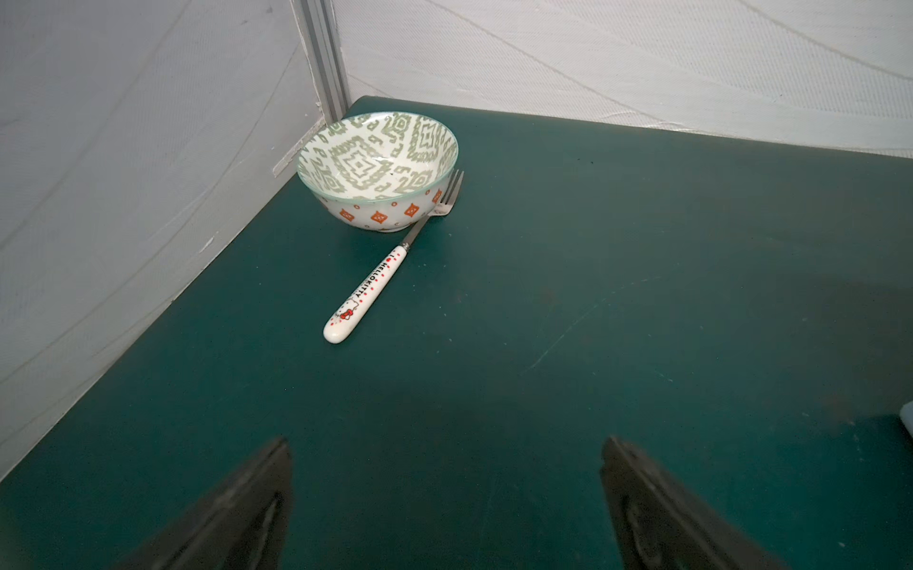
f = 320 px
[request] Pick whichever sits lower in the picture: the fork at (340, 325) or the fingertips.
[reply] the fingertips
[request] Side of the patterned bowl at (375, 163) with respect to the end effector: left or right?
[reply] left
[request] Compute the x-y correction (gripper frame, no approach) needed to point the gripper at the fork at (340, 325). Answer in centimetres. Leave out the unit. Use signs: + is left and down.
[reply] 6.8, 2.4
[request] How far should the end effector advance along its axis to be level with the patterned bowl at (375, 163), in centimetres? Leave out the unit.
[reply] 25.2
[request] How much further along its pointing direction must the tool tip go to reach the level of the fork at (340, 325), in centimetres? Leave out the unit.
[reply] 9.8
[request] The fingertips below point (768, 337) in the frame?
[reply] yes
